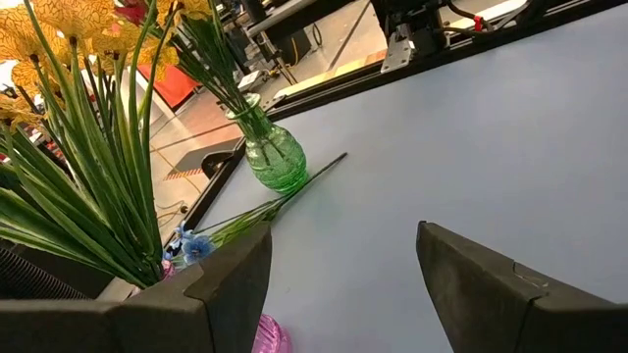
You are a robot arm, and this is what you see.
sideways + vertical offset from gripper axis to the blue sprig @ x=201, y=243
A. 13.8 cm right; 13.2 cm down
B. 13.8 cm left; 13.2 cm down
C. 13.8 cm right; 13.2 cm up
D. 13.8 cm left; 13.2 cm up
B
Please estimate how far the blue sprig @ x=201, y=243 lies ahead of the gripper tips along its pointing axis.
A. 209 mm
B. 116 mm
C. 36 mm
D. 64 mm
A
